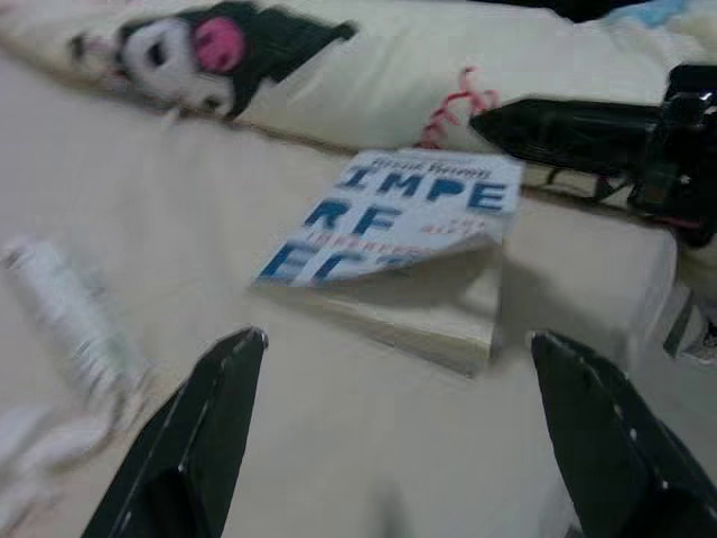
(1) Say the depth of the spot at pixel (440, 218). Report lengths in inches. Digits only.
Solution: 13.0
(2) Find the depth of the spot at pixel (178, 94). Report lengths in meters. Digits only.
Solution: 0.425
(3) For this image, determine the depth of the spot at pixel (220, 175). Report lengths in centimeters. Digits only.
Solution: 38.9
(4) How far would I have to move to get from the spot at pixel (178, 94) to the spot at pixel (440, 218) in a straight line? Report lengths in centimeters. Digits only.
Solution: 27.9
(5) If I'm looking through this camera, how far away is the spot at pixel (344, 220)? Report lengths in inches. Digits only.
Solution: 13.1
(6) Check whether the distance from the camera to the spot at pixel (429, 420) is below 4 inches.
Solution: no
